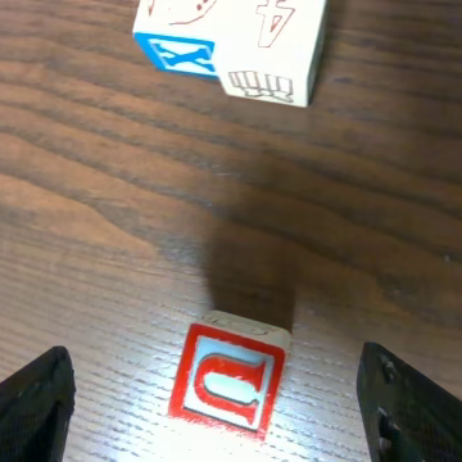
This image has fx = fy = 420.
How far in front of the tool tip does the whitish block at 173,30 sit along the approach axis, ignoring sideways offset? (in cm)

7.5 cm

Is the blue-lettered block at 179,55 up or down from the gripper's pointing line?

Up

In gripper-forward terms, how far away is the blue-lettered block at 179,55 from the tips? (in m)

0.087 m

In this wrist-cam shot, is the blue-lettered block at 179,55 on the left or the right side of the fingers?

Left

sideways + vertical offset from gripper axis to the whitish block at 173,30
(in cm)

Left 1.1 cm; up 7.4 cm

